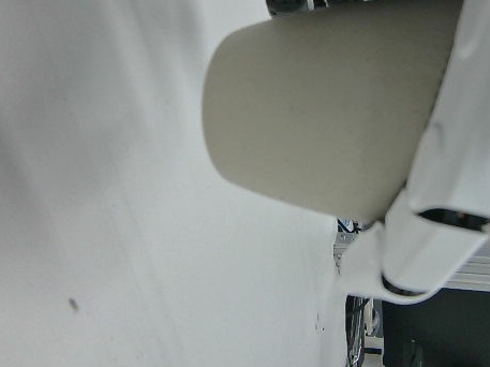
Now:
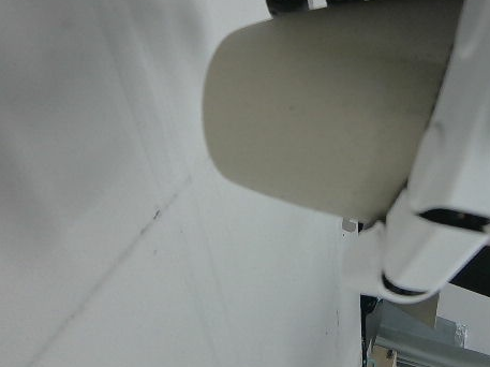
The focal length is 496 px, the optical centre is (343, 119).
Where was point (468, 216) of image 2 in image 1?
on the gripper
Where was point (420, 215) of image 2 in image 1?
on the gripper
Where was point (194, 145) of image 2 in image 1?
out of view
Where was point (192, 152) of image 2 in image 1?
out of view
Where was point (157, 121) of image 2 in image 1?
out of view
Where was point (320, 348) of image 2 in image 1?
out of view
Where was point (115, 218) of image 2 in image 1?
out of view
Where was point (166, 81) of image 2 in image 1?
out of view
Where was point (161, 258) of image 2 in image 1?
out of view
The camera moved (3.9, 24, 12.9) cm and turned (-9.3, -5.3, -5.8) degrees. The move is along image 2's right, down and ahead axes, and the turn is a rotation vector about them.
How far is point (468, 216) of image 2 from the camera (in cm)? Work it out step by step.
Match in image 1: it moves with the camera, so can't triangulate
Depth by eye ≈ 9.3 cm
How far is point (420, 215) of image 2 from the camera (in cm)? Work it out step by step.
Match in image 1: it moves with the camera, so can't triangulate
Depth by eye ≈ 9.6 cm
